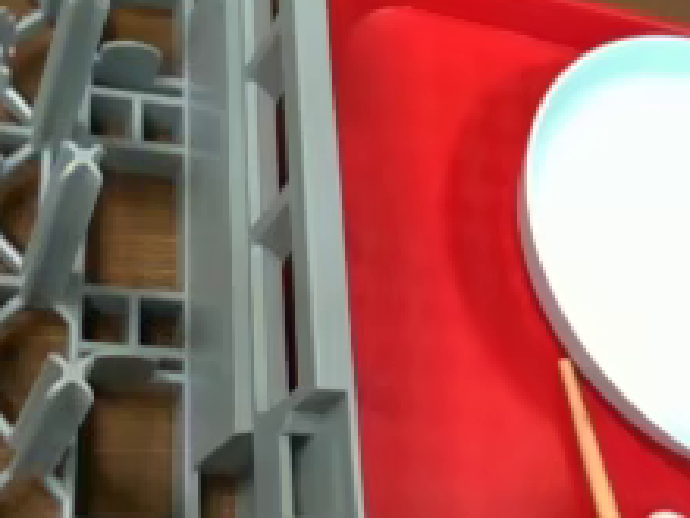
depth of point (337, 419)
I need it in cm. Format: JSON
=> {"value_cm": 22.8}
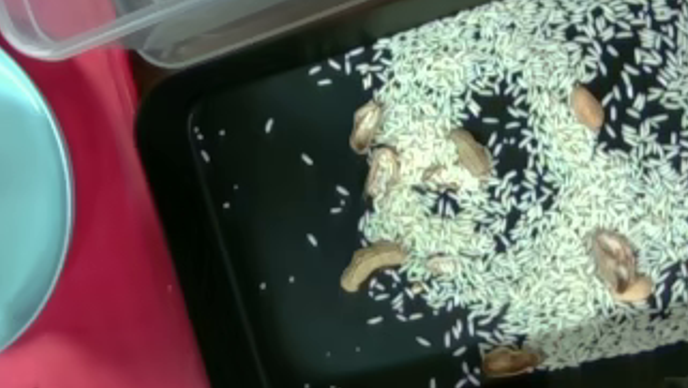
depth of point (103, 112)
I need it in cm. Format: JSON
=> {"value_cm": 33.9}
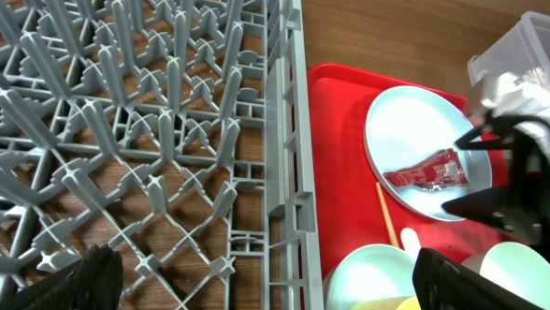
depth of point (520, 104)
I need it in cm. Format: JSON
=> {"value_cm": 25.2}
